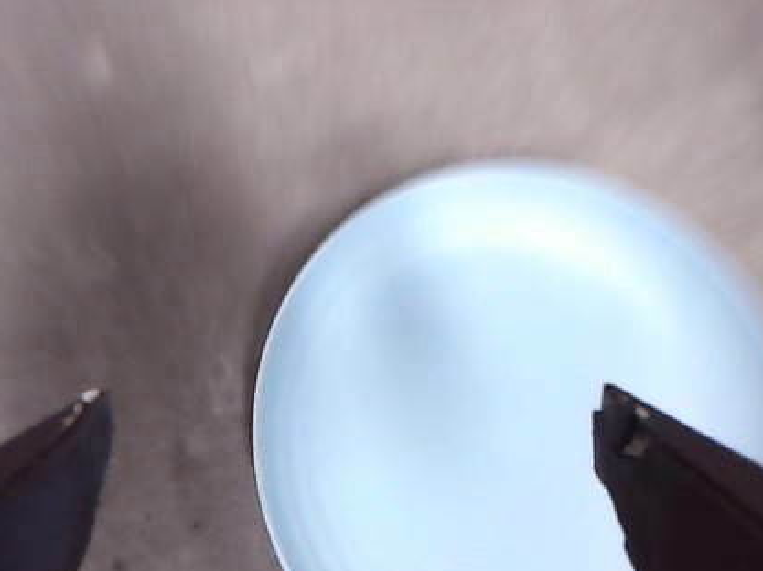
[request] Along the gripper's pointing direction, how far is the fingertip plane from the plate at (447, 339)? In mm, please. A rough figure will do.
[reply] 175 millimeters
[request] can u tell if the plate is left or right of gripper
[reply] Right
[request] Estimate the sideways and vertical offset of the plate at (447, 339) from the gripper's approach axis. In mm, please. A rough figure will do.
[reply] 36 millimeters to the right; 75 millimeters down
